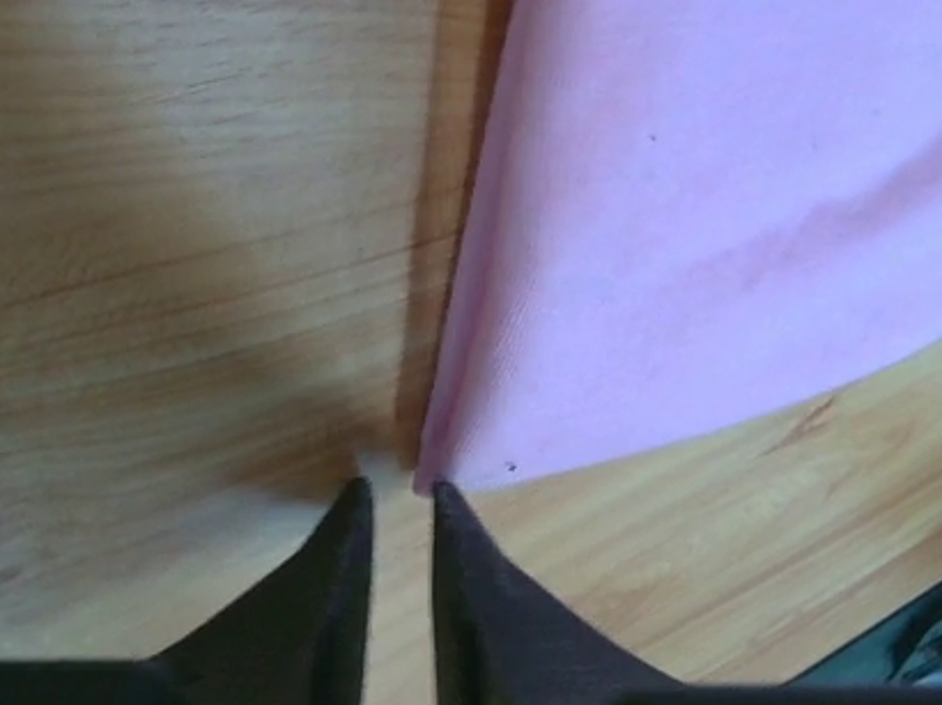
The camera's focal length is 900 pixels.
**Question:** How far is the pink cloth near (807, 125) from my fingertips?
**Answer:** The fingertips are 9.0 centimeters from the pink cloth near (807, 125).

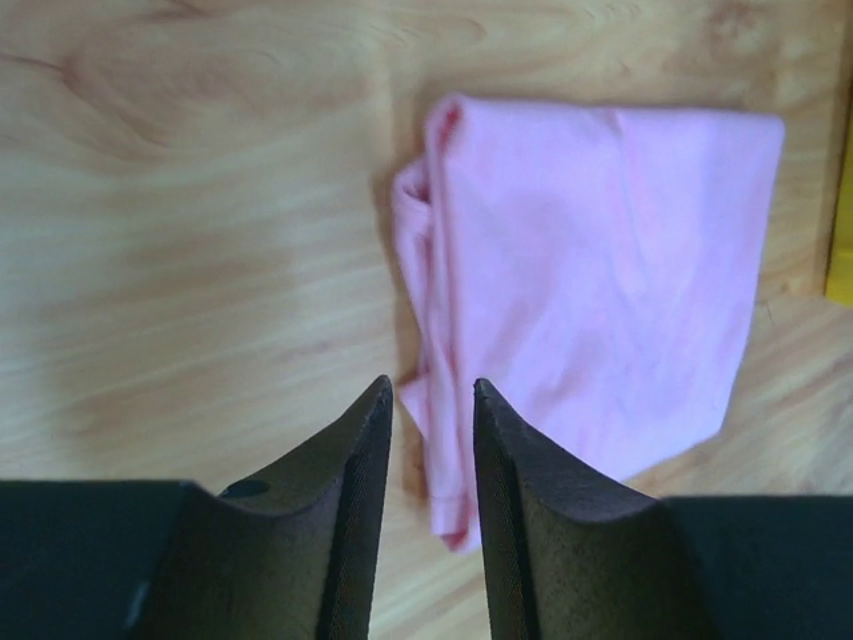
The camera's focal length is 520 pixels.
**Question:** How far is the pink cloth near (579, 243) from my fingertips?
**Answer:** The fingertips are 13.0 centimeters from the pink cloth near (579, 243).

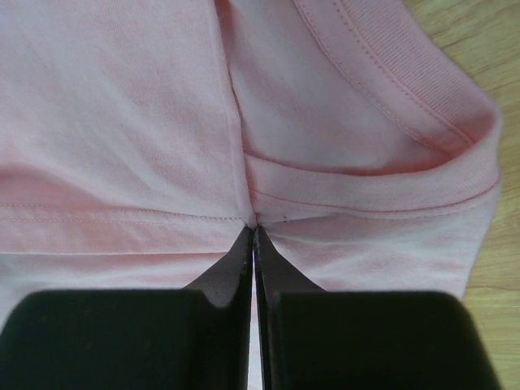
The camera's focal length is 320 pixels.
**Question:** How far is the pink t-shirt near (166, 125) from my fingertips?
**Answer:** The fingertips are 6.4 centimeters from the pink t-shirt near (166, 125).

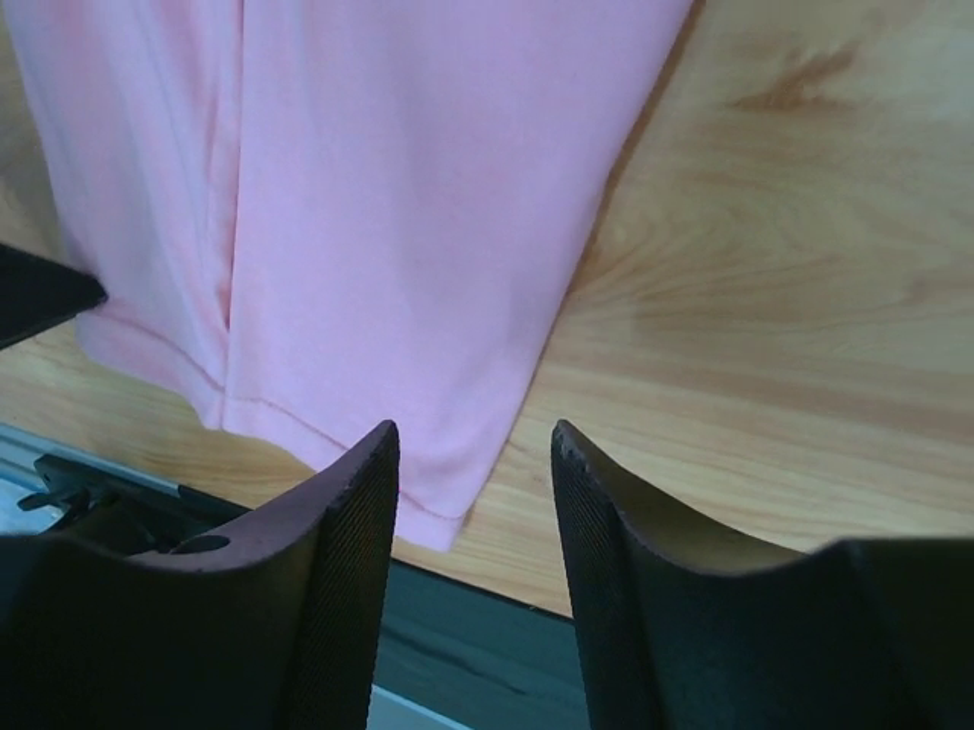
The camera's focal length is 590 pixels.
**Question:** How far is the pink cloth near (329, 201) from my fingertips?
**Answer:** The fingertips are 10.0 centimeters from the pink cloth near (329, 201).

